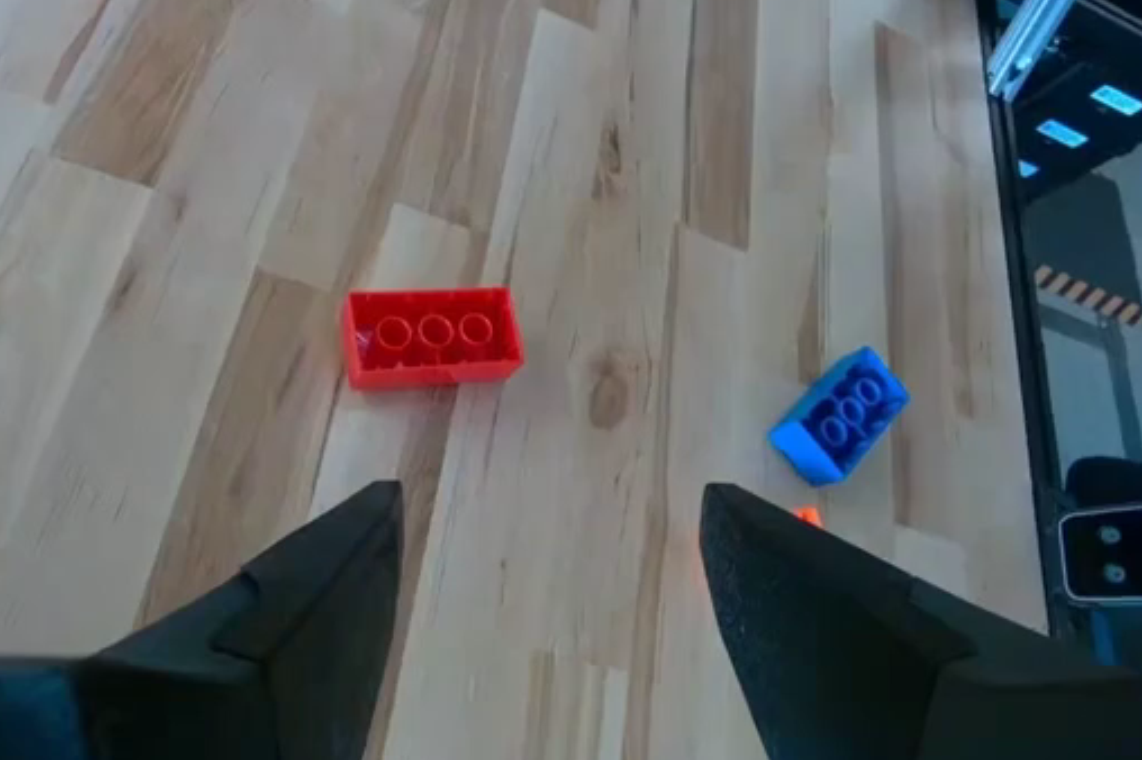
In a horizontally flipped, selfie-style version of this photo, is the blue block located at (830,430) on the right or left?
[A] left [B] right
[A]
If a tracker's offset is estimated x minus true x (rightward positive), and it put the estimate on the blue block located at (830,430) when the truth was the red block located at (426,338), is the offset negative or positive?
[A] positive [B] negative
[A]
